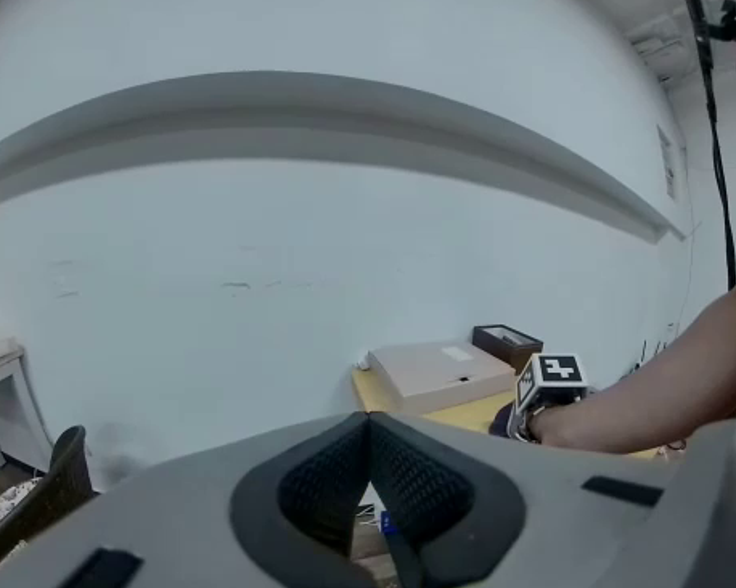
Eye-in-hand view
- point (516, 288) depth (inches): 32
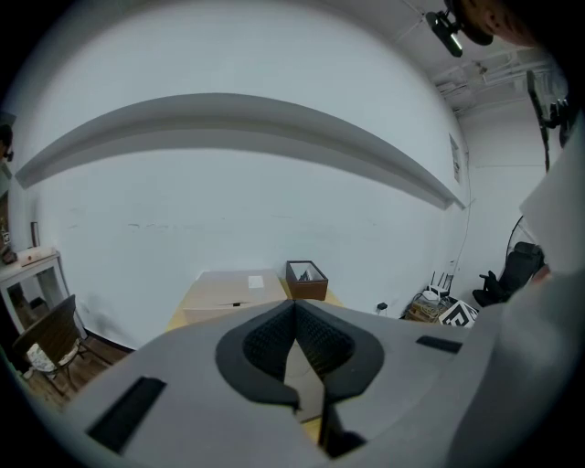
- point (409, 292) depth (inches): 42
